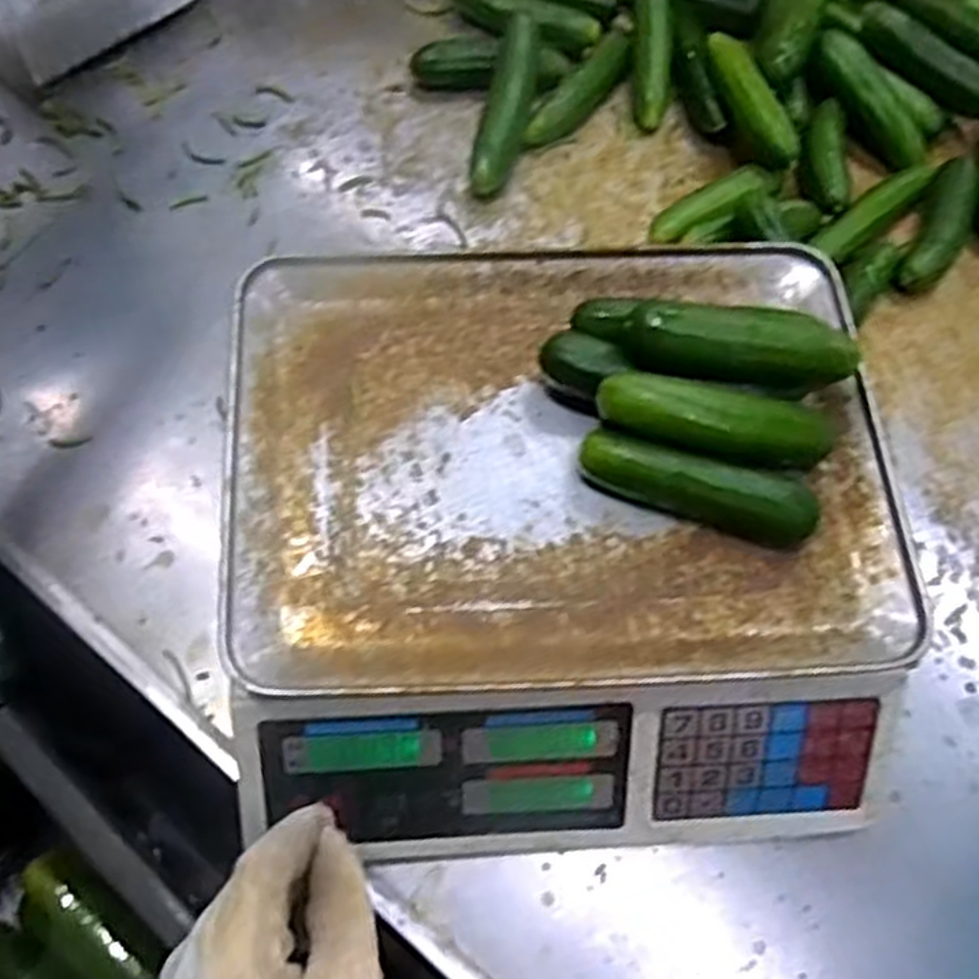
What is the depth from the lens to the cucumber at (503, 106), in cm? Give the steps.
Edges: (531, 17), (482, 201)
Physical span parallel to the image plane ≈ 14.1 cm
Span in pixels = √((531 - 482)² + (201 - 17)²) = 190 px
Focal length ≈ 920 px
Depth = focal length · physical span / span in pixels = 920 · 14.1 / 190 = 68.3 cm
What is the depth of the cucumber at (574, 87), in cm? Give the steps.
Edges: (629, 41), (526, 148)
Physical span parallel to the image plane ≈ 11.7 cm
Span in pixels = √((629 - 526)² + (148 - 41)²) = 149 px
Depth = focal length · physical span / span in pixels = 920 · 11.7 / 149 = 72.2 cm
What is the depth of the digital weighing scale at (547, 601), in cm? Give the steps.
Edges: (217, 605), (930, 610)
Physical span parallel to the image plane ≈ 39.2 cm
Span in pixels = √((930 - 217)² + (610 - 605)²) = 713 px
Depth = focal length · physical span / span in pixels = 920 · 39.2 / 713 = 50.6 cm
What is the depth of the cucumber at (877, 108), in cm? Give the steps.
Edges: (821, 31), (915, 166)
Physical span parallel to the image plane ≈ 12.5 cm
Span in pixels = √((915 - 821)² + (166 - 31)²) = 165 px
Depth = focal length · physical span / span in pixels = 920 · 12.5 / 165 = 69.7 cm
